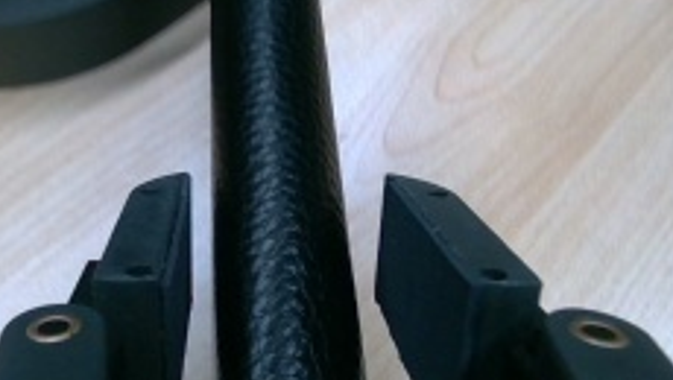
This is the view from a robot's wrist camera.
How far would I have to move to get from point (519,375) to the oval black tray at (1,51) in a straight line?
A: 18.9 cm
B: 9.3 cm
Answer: A
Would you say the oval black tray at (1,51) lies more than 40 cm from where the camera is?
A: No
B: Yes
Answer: A
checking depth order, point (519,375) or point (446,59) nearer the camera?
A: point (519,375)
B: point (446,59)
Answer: A
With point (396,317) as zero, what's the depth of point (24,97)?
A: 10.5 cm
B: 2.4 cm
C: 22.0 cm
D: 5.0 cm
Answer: A
